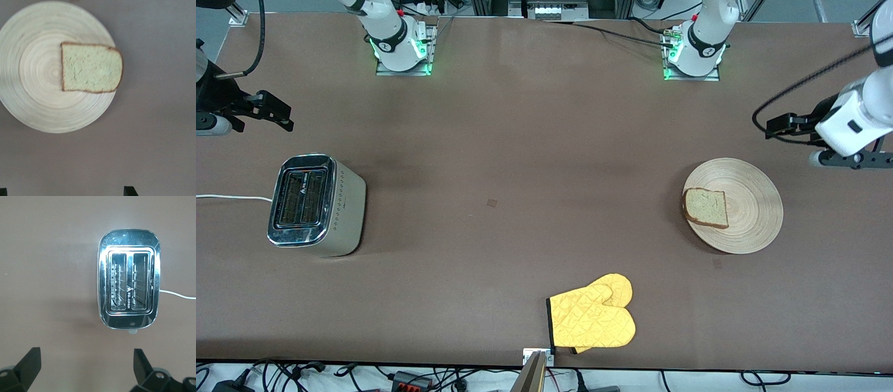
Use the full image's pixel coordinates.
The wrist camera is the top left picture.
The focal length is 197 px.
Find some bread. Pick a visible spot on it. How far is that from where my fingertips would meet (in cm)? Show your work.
Where the fingertips would meet: pixel (66, 190), depth ≈ 16.4 cm
Bread: pixel (92, 68), depth ≈ 44.9 cm
Forward = object depth − fingertip depth = 44.9 − 16.4 = 28.5 cm
Right of the fingertips ≈ 4.1 cm
Down from the fingertips ≈ -17.2 cm
Total distance = √(forward² + right² + down²) = √(28.5² + 4.1² + (-17.2)²) = 33.5 cm
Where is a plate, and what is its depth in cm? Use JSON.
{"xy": [29, 79], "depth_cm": 49.3}
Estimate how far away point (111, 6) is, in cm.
44.5
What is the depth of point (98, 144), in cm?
56.9
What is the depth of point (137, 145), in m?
0.570
